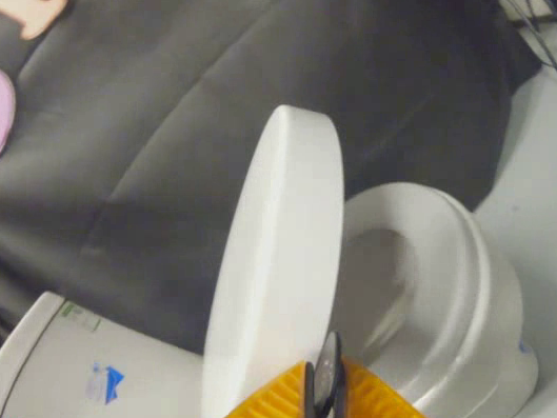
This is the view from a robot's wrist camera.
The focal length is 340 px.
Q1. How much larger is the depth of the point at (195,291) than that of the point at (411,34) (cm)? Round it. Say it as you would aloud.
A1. Sixteen centimetres

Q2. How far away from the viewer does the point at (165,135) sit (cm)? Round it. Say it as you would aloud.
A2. Sixty-one centimetres

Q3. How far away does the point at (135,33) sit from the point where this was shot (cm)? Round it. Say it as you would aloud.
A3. Fifty-three centimetres

